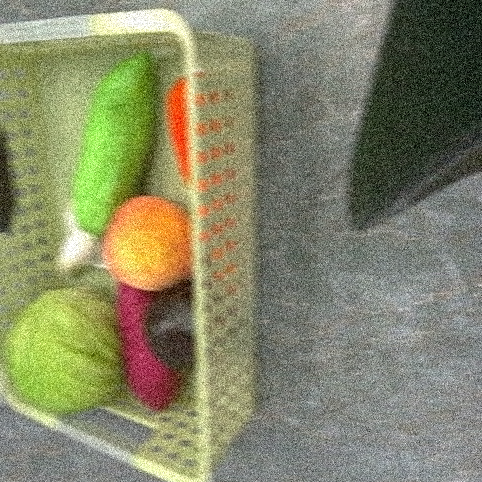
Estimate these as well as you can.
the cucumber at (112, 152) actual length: 0.128 m.
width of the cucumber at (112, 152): 0.042 m.
